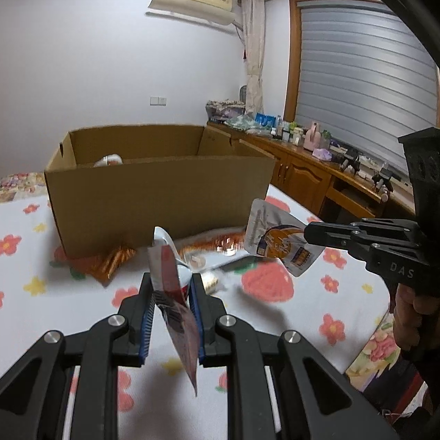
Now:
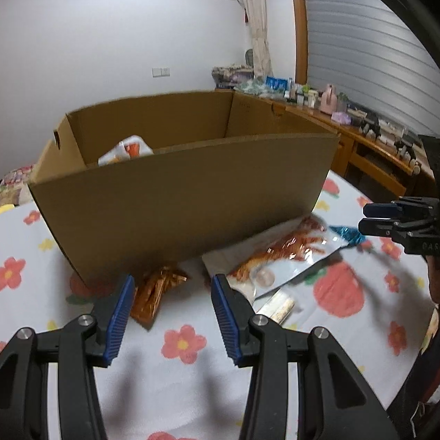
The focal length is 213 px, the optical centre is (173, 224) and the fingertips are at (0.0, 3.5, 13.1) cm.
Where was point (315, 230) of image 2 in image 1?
[249, 234]
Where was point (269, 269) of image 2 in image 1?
[201, 256]
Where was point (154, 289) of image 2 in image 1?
[113, 258]
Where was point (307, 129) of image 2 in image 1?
[249, 154]
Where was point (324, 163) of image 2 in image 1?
[261, 181]
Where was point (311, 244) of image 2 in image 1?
[242, 243]
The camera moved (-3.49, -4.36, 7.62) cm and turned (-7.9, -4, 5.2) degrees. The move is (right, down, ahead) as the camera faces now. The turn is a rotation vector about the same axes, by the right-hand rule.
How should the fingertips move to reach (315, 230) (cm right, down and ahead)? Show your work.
Same point in image 1: (249, 234)
Lens distortion: too large to triangulate
Depth ~ 21.2 cm
Right of the camera ~ 16.9 cm
Down from the camera ~ 0.8 cm
From the fingertips = (right, down, depth) - fingertips = (16.9, 0.8, 21.2) - (0.0, 3.5, 13.1) = (16.9, -2.7, 8.1) cm
Would the fingertips close on that exact spot? no
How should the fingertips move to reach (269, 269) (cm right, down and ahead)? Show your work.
Same point in image 1: (201, 256)
Lens distortion: too large to triangulate
Depth ~ 18.4 cm
Right of the camera ~ 9.0 cm
Down from the camera ~ 4.2 cm
From the fingertips = (right, down, depth) - fingertips = (9.0, 4.2, 18.4) - (0.0, 3.5, 13.1) = (9.0, 0.7, 5.3) cm
Would the fingertips close on that exact spot? no
